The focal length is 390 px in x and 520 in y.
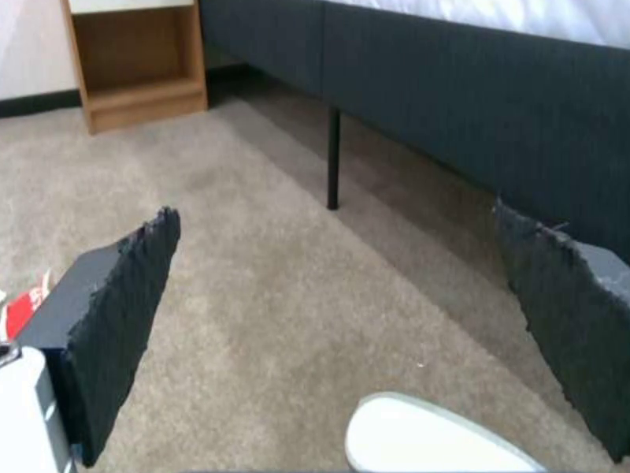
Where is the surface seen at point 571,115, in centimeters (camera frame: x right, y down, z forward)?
(27.5, -9.8, 41.6)

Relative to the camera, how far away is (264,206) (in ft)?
2.924

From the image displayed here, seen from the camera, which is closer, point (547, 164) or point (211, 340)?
point (547, 164)

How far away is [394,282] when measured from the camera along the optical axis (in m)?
0.693

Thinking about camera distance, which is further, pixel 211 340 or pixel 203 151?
pixel 203 151

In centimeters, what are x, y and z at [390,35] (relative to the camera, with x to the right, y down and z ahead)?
(12.0, -24.2, 61.1)

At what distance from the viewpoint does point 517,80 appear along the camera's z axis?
0.457m

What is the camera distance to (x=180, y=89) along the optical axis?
1351mm

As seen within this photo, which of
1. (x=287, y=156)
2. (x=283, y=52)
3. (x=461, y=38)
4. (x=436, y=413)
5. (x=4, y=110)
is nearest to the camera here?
(x=436, y=413)

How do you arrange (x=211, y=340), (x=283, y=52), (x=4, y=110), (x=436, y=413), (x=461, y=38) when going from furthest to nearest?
1. (x=4, y=110)
2. (x=283, y=52)
3. (x=211, y=340)
4. (x=461, y=38)
5. (x=436, y=413)

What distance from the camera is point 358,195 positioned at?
36.50 inches

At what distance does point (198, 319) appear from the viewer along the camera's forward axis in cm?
62.6

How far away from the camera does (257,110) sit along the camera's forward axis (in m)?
1.391

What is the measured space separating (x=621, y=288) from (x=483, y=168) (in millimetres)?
472

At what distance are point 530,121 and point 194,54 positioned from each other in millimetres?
1196

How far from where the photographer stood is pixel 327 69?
76.9 centimetres

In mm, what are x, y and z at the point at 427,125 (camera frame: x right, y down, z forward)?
(170, -127, 586)

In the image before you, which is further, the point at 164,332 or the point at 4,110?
the point at 4,110

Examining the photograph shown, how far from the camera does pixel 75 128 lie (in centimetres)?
126.5

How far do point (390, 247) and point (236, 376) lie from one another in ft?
1.211

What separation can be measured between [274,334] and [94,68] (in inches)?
49.90

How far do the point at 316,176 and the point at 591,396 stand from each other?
0.922 m

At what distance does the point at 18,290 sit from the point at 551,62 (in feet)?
2.798
